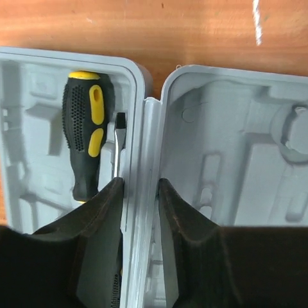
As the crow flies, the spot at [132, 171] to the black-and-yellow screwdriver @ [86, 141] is 38 mm.
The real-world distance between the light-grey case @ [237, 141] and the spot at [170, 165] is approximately 48 mm.
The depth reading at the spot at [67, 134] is 157 mm.
